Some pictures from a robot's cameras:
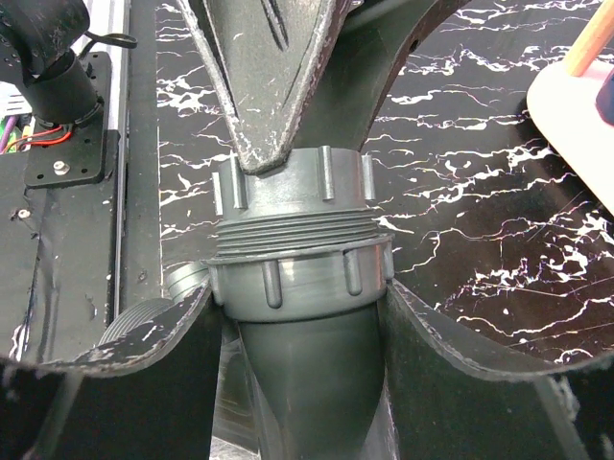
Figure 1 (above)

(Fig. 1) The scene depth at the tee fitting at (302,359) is 4.5 in.
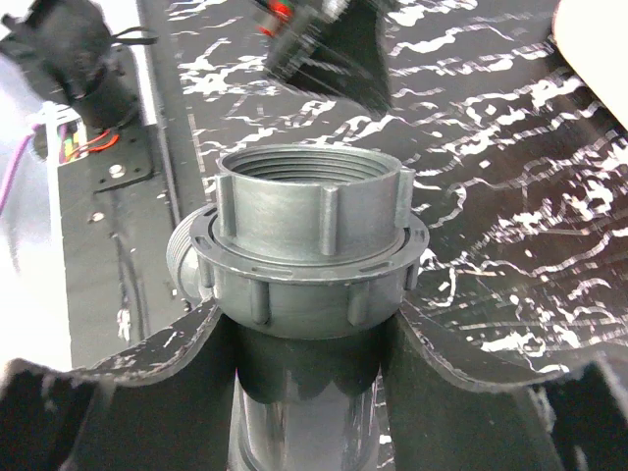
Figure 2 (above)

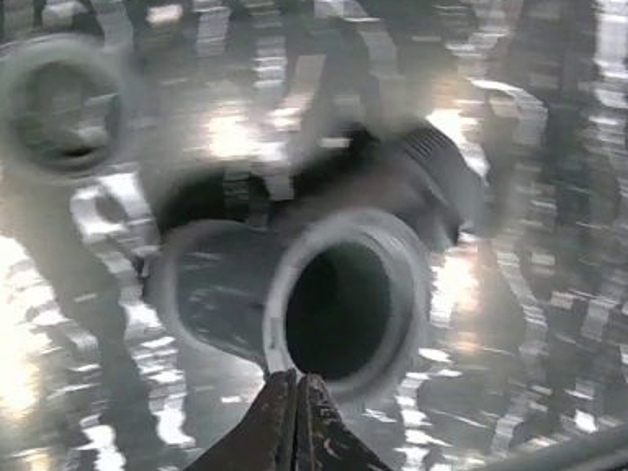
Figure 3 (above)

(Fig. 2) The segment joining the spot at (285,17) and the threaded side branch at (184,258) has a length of 5.1 in.
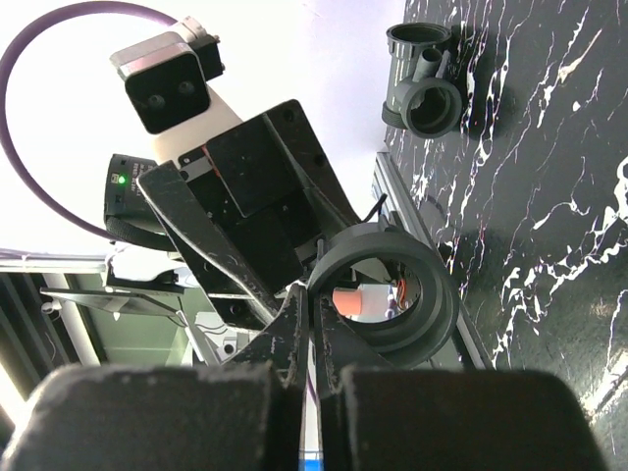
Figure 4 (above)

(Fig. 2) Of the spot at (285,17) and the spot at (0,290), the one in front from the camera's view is the spot at (285,17).
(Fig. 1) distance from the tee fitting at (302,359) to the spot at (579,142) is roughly 17.0 in
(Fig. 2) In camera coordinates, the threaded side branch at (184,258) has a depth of 6.9 in.
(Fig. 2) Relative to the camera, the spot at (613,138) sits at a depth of 15.7 in.
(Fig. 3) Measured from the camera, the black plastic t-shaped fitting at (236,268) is 9.2 in away.
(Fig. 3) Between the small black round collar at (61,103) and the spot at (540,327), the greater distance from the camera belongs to the spot at (540,327).
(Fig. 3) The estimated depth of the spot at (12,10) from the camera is 9.8 in.
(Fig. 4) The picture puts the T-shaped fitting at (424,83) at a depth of 14.6 in.
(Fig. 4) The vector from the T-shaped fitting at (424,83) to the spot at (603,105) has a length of 7.6 in.
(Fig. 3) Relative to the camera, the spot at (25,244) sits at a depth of 10.4 in.
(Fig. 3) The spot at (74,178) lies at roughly 10.5 in from the camera.
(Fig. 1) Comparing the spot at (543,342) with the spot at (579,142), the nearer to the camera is the spot at (543,342).
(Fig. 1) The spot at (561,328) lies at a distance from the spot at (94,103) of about 19.9 in.
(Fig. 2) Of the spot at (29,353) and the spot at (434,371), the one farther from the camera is the spot at (29,353).
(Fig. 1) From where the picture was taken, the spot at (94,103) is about 15.6 in away.
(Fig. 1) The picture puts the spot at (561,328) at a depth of 12.7 in.
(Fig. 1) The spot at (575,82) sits 17.5 in from the camera.
